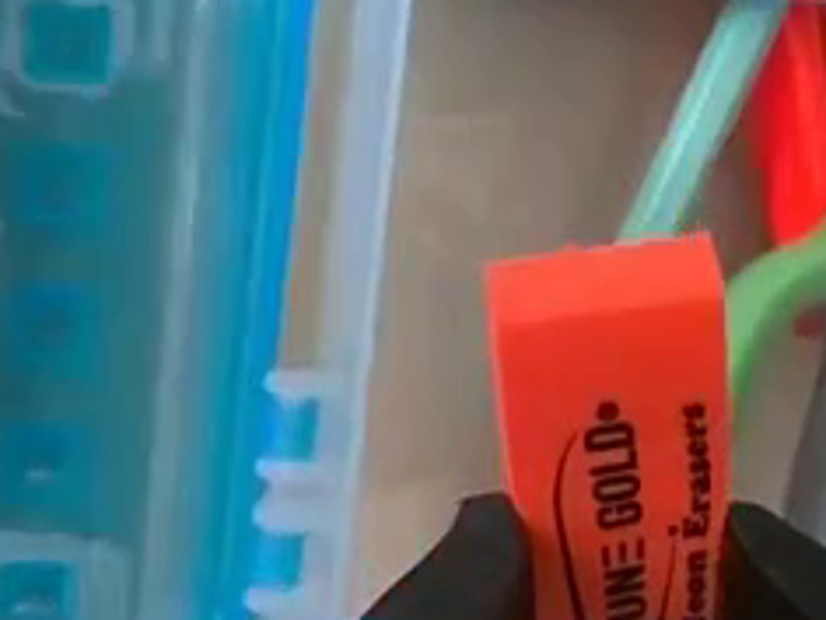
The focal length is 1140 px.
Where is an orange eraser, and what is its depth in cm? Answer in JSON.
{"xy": [614, 488], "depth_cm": 9.2}
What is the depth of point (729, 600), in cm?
9.5
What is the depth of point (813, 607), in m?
0.081
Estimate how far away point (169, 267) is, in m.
0.148
